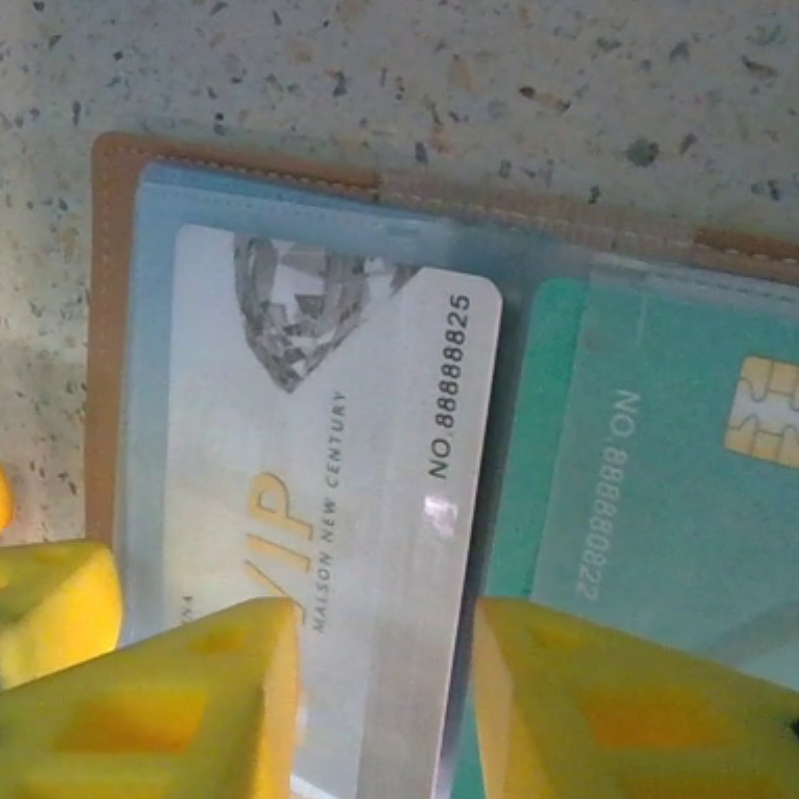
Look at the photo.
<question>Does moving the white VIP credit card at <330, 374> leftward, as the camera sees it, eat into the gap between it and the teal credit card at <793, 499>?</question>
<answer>No.</answer>
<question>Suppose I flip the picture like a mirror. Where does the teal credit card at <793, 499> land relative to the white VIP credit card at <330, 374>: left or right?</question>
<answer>Left.</answer>
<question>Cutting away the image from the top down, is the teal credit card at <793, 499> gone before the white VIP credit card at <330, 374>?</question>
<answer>No.</answer>
